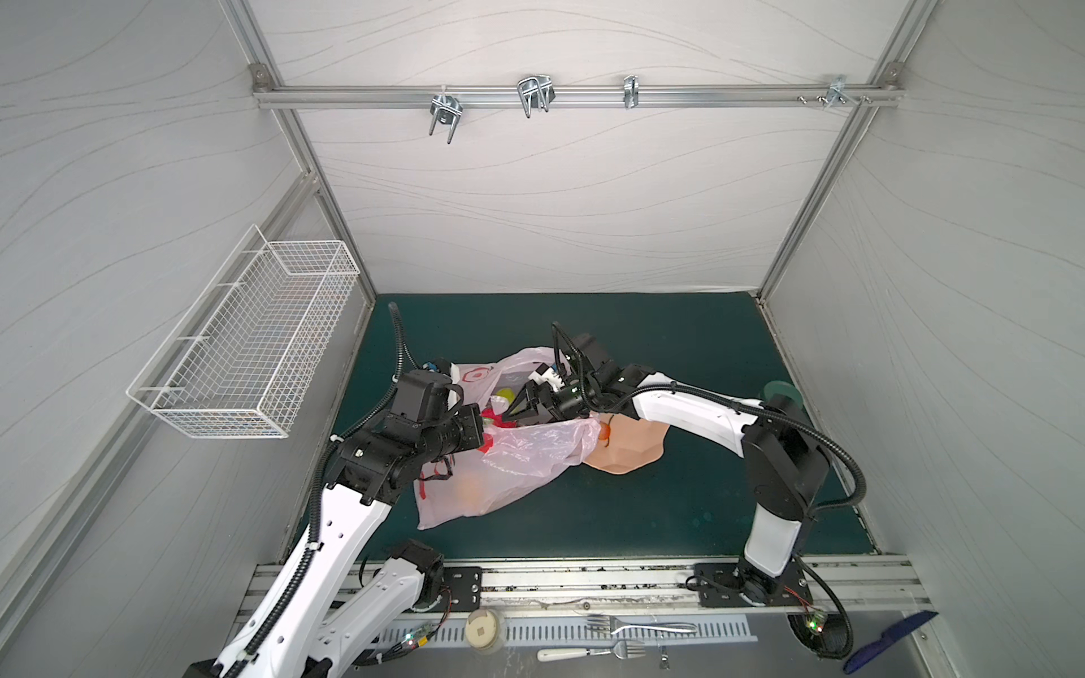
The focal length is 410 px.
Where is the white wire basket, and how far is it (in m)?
(269, 318), 0.754 m
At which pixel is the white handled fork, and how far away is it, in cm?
(626, 649), 69.9 cm
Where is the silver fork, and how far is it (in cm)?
(608, 622), 70.8 cm
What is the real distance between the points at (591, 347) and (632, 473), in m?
0.312
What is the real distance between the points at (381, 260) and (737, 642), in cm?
119.2
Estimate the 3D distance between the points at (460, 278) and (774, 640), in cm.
108.9
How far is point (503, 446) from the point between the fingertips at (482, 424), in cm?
5.7
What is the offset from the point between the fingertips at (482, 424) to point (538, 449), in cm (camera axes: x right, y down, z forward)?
9.9, 3.9, -2.2
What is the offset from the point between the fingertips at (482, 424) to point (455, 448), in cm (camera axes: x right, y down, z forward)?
-2.0, 1.1, -11.6
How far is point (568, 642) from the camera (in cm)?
70.5
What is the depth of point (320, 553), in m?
0.415
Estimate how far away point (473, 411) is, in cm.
62.3
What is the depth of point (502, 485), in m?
0.702
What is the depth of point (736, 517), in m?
0.833
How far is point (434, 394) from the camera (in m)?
0.531
